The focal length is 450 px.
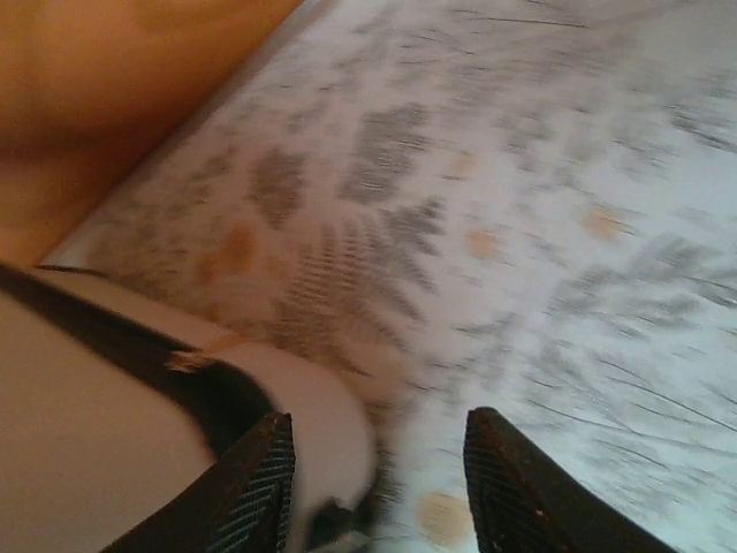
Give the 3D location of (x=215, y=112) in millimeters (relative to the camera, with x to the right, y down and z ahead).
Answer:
(-128, -140, 371)

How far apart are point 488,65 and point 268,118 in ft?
0.552

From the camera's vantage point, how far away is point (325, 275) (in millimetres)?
291

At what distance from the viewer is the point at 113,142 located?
0.425 metres

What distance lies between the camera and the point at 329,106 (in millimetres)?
299

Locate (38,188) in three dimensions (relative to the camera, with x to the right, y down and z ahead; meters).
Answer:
(-0.341, -0.095, 0.455)

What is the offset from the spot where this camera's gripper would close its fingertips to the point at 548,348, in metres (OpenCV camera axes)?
(0.082, 0.000, 0.115)

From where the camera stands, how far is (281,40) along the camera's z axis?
1.089ft

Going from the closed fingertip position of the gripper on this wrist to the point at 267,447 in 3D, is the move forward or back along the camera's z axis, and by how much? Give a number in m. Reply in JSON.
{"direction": "back", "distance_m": 0.022}

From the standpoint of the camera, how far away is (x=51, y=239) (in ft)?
1.762

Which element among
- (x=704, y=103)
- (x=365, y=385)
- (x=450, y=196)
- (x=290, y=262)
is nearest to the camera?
(x=704, y=103)

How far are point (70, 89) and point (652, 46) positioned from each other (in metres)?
0.404

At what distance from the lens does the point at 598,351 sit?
199mm

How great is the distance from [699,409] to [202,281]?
0.331 metres

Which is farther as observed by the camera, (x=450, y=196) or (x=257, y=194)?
(x=257, y=194)

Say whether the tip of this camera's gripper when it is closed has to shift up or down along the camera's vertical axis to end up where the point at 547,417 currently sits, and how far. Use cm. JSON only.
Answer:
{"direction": "down", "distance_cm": 3.2}

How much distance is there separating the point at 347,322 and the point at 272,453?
0.201 meters

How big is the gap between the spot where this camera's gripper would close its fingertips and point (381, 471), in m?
0.178

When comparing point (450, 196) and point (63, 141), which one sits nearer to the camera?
point (450, 196)

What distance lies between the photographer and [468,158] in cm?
24.0

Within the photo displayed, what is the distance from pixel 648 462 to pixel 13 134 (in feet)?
1.683

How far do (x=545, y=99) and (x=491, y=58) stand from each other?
40 millimetres

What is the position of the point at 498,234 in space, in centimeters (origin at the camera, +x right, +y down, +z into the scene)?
(6.5, -2.4, 22.8)

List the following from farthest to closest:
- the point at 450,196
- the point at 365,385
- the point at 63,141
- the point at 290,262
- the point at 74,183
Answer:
the point at 74,183, the point at 63,141, the point at 290,262, the point at 365,385, the point at 450,196

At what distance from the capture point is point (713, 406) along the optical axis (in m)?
0.174

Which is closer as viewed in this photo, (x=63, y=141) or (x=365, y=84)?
(x=365, y=84)

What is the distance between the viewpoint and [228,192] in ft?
1.157
